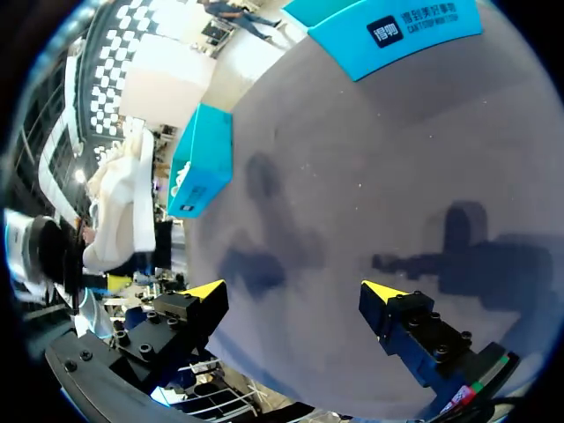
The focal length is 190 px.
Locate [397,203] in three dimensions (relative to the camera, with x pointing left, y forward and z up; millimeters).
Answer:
(-138, 222, 18)

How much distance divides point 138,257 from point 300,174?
29.9cm

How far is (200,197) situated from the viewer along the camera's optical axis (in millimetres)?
587

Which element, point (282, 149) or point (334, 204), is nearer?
point (334, 204)

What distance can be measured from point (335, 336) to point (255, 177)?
1.272 feet

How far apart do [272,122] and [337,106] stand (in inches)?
7.39

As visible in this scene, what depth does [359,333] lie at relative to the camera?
9.20 inches

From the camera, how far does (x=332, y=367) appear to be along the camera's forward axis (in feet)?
0.83

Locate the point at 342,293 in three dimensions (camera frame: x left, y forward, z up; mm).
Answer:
(-75, 265, -119)

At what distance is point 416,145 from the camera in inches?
7.96

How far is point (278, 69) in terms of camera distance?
0.44 metres

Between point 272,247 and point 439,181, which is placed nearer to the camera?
point 439,181

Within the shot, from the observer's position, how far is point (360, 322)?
23.7 cm

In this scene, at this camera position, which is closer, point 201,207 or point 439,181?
point 439,181

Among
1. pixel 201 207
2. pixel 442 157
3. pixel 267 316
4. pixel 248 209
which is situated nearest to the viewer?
pixel 442 157

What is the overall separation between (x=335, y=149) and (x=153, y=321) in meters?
0.32

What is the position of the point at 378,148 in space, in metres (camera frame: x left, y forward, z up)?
(-0.125, 0.243, 0.101)

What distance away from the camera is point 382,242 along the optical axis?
232 mm

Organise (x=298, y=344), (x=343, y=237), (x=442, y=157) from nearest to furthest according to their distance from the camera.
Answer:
(x=442, y=157)
(x=343, y=237)
(x=298, y=344)

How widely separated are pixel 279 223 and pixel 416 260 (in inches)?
10.16

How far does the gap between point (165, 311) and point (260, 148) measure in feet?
1.44

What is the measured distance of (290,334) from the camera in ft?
1.08

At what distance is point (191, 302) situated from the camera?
68mm
